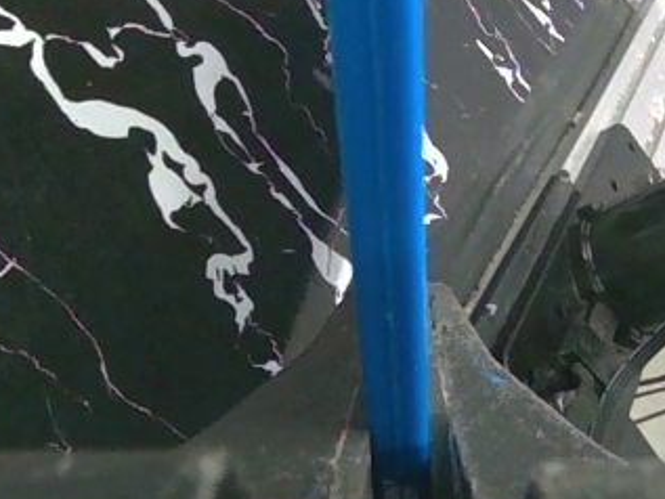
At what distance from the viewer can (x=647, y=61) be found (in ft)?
1.796

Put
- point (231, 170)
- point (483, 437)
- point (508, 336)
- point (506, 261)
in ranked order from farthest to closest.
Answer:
point (506, 261) → point (508, 336) → point (231, 170) → point (483, 437)

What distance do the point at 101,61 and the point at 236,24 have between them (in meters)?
0.059

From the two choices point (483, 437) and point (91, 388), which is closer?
point (483, 437)

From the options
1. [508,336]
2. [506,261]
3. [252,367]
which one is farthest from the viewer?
[506,261]

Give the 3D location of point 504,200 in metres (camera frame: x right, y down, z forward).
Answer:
(0.075, -0.021, 0.385)

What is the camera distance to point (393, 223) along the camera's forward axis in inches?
2.63

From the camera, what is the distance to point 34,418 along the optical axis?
8.73 inches

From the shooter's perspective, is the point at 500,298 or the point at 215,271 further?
the point at 500,298

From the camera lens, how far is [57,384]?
0.228 m

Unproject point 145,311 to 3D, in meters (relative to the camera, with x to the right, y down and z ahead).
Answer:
(-0.049, 0.016, 0.251)

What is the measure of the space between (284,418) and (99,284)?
16.5 cm

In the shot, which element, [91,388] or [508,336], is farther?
[508,336]

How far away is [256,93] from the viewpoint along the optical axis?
0.308 meters

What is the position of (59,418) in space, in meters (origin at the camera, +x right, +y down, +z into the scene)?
(-0.064, 0.040, 0.226)

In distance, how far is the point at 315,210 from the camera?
307 mm

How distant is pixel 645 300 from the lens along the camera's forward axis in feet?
1.219

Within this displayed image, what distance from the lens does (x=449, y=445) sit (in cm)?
8.1

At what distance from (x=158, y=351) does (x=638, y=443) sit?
227 mm

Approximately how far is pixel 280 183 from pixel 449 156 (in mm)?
96

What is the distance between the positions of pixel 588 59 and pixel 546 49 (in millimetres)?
45

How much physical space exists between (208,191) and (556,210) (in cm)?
18.5

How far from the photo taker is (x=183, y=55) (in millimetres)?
292
